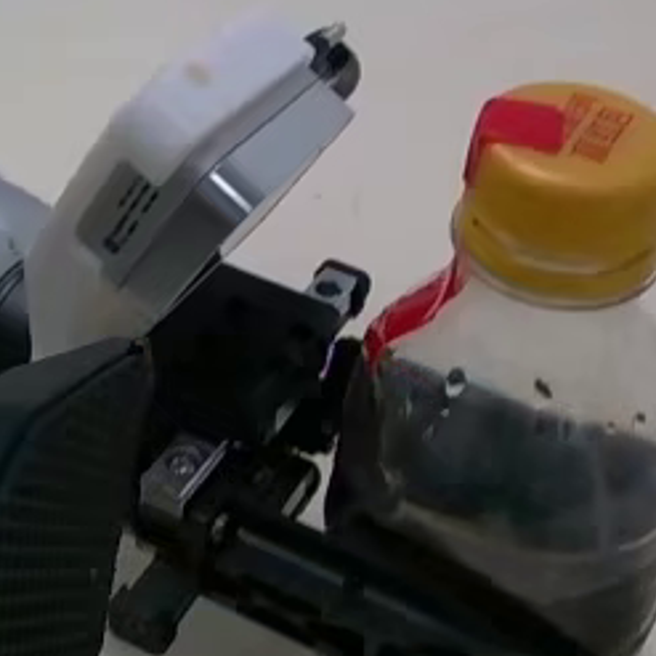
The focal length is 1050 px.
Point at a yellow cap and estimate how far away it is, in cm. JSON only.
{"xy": [567, 189], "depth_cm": 15.4}
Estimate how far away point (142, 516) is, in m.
0.212
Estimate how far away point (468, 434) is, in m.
0.183
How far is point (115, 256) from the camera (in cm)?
17.8
